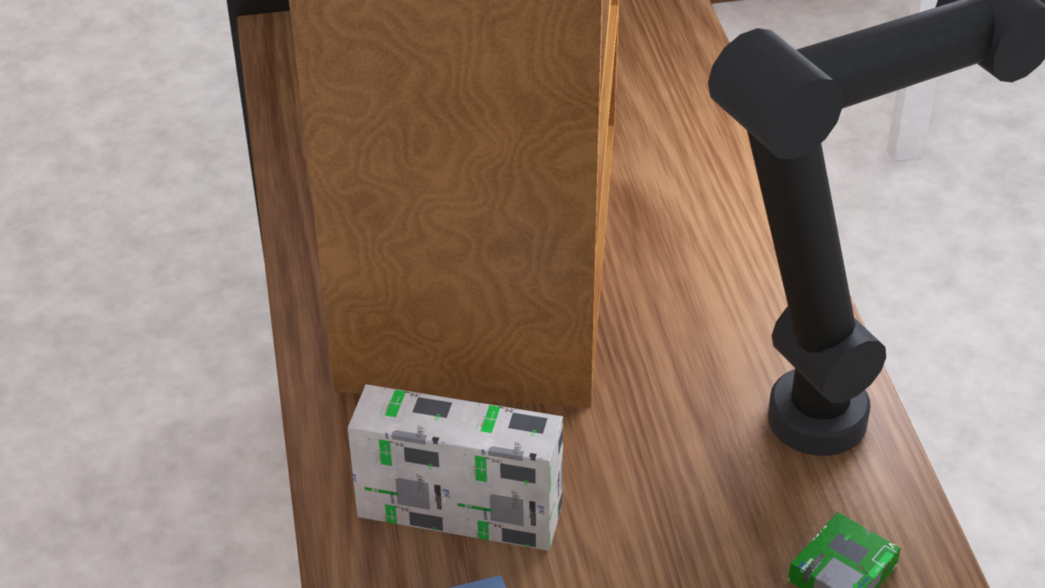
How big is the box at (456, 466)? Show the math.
Real span ≈ 20.5 cm
Edges: (350, 449), (561, 484)
Apparent span = √((561 − 350)² + (484 − 449)²) = 214 px
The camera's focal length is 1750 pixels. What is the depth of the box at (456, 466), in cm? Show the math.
Distance from the camera = focal length × real span / apparent span = 1750 × 20.5 / 214 = 167.6 cm
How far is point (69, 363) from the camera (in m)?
2.973
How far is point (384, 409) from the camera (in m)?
1.672
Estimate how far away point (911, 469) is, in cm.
178.5
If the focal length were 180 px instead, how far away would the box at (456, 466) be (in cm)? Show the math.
Distance from the camera = focal length × real span / apparent span = 180 × 20.5 / 214 = 17.2 cm
